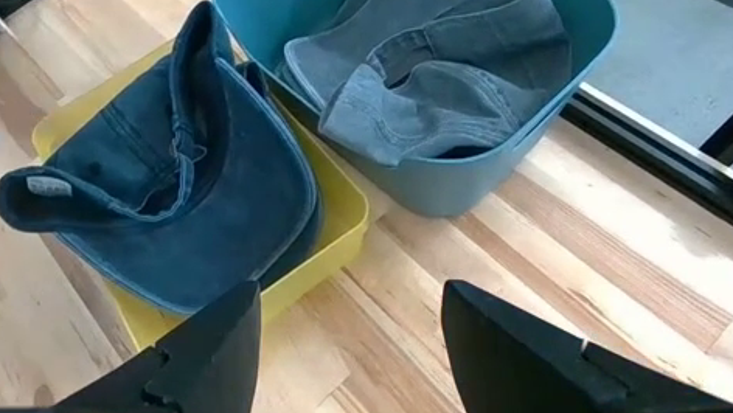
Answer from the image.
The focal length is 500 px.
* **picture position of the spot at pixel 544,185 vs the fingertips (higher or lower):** higher
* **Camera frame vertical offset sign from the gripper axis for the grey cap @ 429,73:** up
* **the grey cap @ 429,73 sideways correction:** 8.1 centimeters right
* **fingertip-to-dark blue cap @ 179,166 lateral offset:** 10.8 centimeters left
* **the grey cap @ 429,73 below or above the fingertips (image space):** above
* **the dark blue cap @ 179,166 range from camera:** 37.3 centimeters
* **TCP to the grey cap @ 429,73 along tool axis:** 30.9 centimeters
